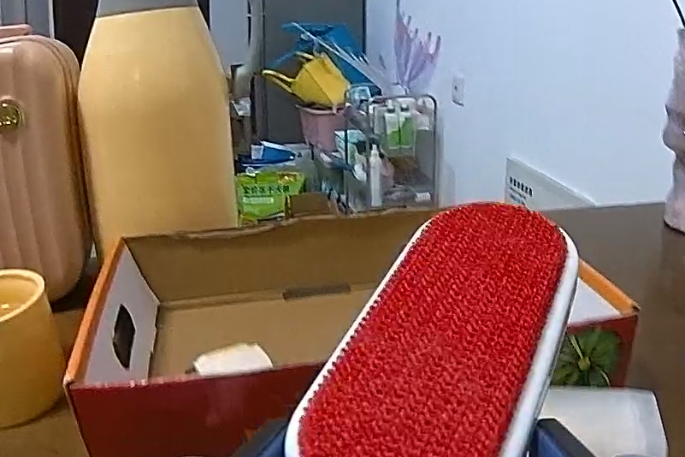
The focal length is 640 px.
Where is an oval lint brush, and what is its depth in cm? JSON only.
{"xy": [405, 444], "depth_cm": 13.1}
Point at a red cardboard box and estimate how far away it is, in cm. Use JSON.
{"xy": [286, 289], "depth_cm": 53.8}
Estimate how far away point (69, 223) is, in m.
0.486
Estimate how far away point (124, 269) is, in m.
0.454
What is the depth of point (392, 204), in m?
2.265
